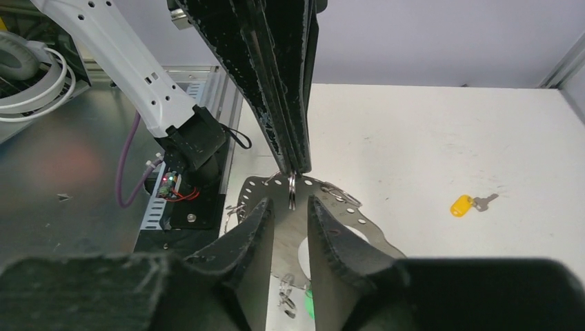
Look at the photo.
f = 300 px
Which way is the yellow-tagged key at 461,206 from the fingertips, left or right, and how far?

Right: 28.3 centimeters.

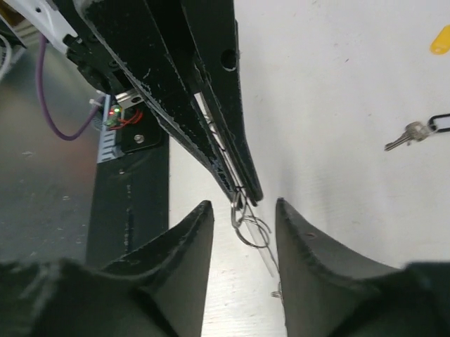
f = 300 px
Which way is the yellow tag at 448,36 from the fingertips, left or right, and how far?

Right: 26.0 centimeters.

